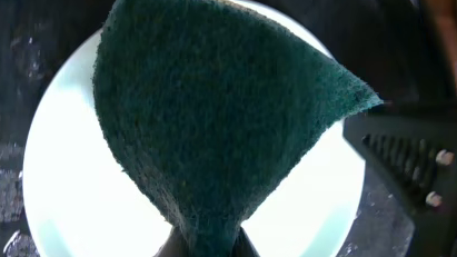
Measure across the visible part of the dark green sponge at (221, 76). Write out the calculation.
Actual span ≈ 5.0 cm
Edges: (130, 177), (272, 22)
Span in pixels = √((272 − 130)² + (177 − 22)²) = 210 px
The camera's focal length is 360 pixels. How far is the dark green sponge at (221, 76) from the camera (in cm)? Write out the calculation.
Depth = focal length × actual span / span in pixels = 360 × 5.0 / 210 = 8.6 cm
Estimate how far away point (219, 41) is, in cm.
8.4
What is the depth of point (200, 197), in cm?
7.9
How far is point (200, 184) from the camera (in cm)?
7.9
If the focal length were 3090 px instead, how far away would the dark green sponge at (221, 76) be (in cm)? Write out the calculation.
Depth = focal length × actual span / span in pixels = 3090 × 5.0 / 210 = 73.6 cm
